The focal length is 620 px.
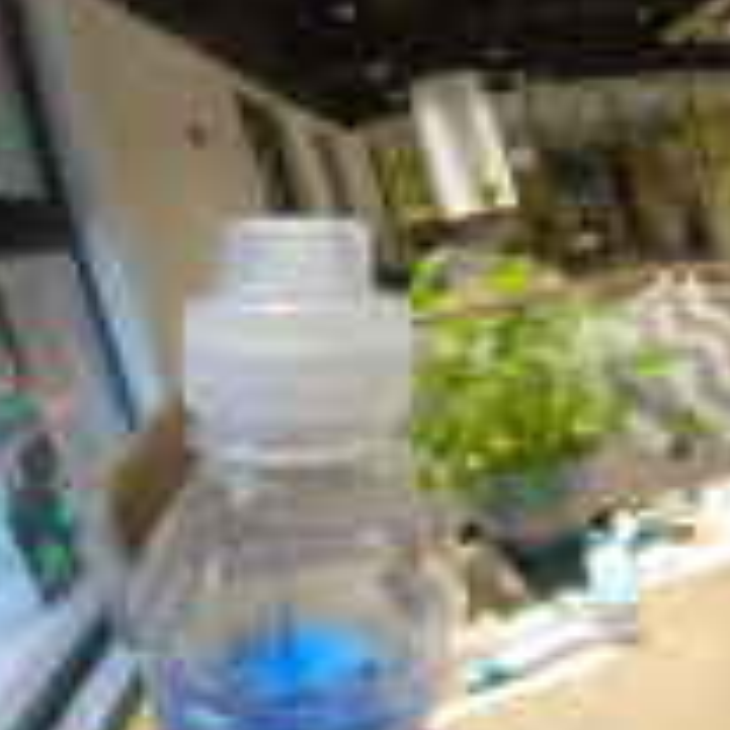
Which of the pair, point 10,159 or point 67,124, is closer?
point 10,159

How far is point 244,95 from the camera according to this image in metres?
3.795

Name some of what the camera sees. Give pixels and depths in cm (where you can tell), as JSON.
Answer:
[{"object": "clear plastic water bottle", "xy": [294, 605]}, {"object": "potted green plant", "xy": [542, 400], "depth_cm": 51.1}]

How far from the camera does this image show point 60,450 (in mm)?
1444

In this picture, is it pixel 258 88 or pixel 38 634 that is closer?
pixel 38 634

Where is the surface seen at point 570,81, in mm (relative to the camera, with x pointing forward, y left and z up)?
(5447, -2066, 2901)

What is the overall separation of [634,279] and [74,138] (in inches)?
65.59

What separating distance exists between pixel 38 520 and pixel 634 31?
656.2 cm

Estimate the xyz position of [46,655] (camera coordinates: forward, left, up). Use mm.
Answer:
(1157, 724, -638)

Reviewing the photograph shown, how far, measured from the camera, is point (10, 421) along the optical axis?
4.172 feet

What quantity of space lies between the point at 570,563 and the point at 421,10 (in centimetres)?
511.8

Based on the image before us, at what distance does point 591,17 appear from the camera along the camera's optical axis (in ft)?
17.066

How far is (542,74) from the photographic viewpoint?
17.858 ft

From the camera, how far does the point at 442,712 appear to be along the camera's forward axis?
40.2cm

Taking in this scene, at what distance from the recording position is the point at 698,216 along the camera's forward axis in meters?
5.523

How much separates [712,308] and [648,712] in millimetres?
1271

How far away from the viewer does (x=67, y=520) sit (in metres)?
1.391

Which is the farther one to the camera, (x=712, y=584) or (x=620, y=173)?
(x=620, y=173)
